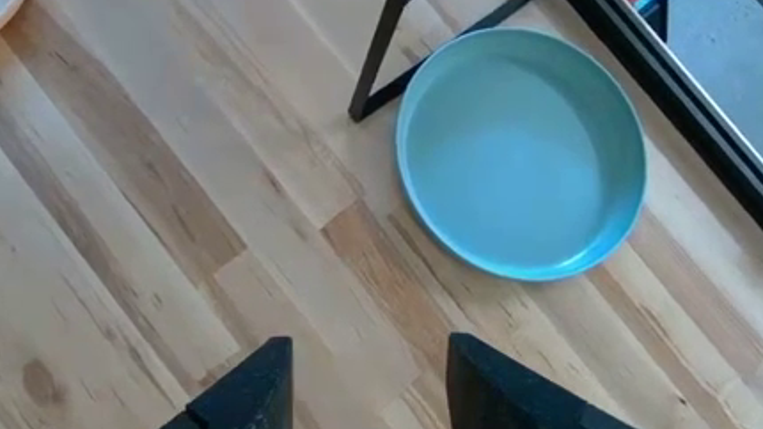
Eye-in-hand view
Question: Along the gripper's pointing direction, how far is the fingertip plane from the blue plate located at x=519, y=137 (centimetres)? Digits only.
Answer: 33.4

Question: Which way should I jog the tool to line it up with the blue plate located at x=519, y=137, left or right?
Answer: right

